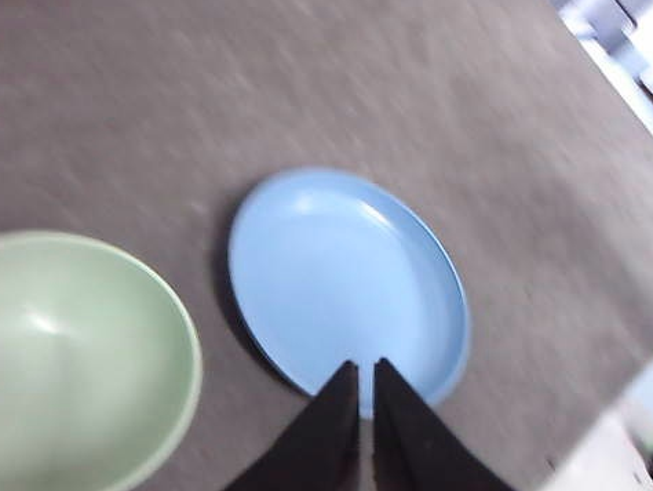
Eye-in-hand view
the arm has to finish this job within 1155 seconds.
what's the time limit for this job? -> the time limit is 1155 seconds.
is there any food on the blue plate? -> no, the blue plate is empty.
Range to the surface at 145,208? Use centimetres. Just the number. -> 44
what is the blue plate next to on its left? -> a green bowl
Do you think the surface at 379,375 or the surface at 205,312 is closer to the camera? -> surface at 379,375
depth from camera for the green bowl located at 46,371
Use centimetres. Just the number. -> 35
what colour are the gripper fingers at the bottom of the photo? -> black
